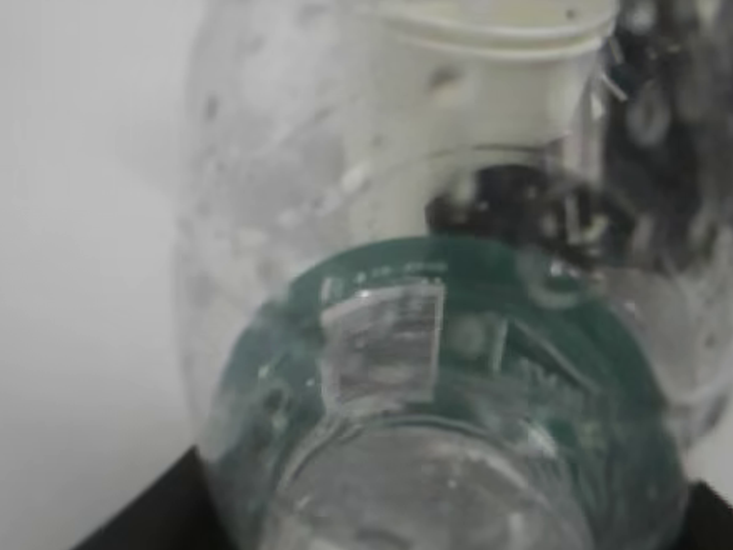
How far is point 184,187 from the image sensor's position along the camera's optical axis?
0.27m

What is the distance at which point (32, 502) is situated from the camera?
17.6 centimetres

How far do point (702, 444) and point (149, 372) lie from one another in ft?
0.45

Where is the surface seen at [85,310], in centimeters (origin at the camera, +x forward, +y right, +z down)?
(22.2, -7.3, 0.9)

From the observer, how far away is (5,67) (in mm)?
324

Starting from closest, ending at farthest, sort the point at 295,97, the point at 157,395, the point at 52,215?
the point at 157,395 < the point at 52,215 < the point at 295,97

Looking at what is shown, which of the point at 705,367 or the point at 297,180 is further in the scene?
the point at 297,180

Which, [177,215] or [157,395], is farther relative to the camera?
[177,215]

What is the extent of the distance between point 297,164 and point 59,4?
0.546 feet

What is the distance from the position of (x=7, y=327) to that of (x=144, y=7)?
215 millimetres

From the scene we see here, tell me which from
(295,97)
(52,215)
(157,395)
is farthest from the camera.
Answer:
(295,97)

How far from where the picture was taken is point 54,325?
0.22 m

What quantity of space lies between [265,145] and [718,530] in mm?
228

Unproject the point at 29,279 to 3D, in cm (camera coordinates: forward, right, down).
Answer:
(23.0, -9.1, 0.1)

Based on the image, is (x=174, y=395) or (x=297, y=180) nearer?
(x=174, y=395)

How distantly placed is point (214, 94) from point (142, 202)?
76 mm

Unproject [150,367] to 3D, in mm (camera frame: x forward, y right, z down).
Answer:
(208, -53, 23)

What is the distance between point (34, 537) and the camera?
0.17 meters

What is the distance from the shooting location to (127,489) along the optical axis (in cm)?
18.0

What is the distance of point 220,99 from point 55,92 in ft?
0.19

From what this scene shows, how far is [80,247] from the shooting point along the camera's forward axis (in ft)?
0.79

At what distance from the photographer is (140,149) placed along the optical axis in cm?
28.6

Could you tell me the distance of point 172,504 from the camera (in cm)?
9.5
